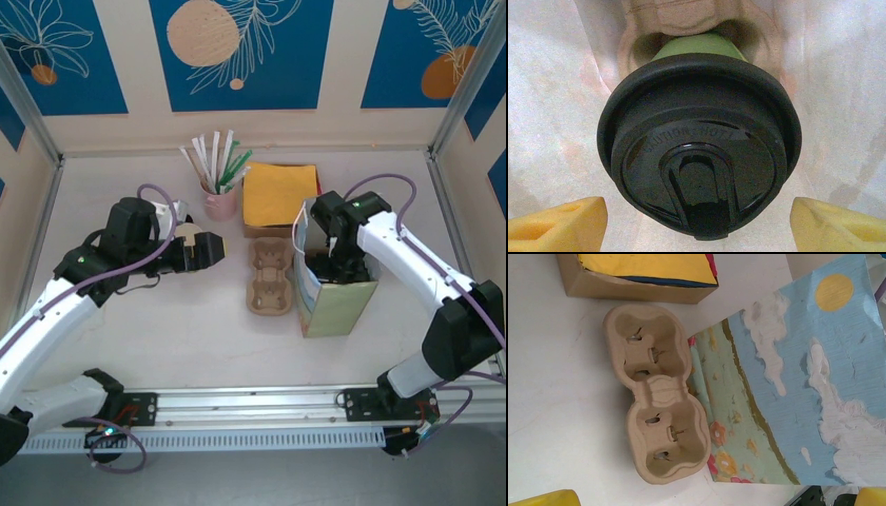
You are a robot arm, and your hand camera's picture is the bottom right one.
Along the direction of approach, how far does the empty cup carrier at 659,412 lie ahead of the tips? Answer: About 23.1 cm, forward only.
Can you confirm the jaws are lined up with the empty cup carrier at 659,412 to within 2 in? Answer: no
